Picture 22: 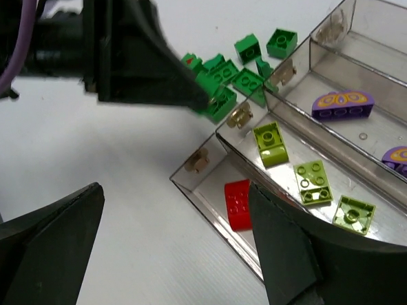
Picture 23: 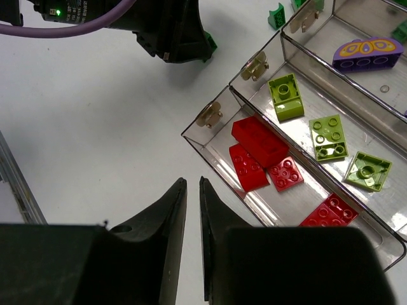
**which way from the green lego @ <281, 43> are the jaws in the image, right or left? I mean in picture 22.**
left

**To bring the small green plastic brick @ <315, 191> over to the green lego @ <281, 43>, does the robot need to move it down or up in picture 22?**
up

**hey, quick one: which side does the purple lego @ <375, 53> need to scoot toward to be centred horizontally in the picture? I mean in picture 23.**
left

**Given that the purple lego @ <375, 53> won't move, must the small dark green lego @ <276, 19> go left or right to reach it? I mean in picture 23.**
right

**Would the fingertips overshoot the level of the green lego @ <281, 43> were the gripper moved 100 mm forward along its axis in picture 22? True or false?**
false

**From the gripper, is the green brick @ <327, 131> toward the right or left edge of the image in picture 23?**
right

